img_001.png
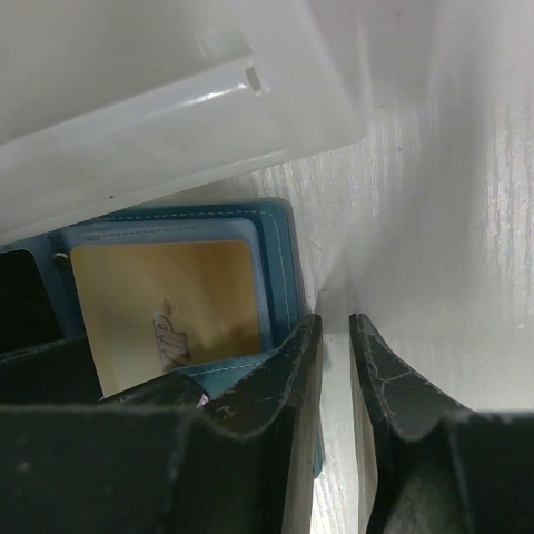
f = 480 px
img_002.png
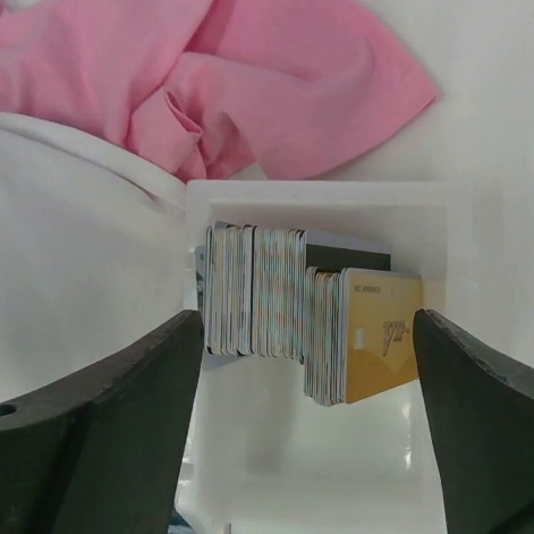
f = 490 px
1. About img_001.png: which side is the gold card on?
left
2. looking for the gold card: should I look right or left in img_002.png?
right
